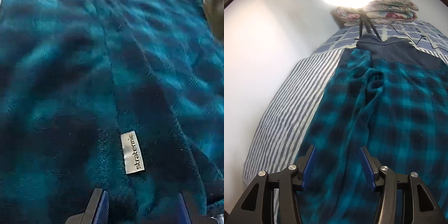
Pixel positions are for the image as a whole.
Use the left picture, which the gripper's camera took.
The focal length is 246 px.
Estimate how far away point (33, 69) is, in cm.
18.1
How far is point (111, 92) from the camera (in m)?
0.194
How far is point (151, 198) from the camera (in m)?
0.156
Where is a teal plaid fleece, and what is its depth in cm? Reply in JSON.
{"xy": [68, 90], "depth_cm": 18.3}
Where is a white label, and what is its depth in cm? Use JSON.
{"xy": [133, 154], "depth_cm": 16.8}
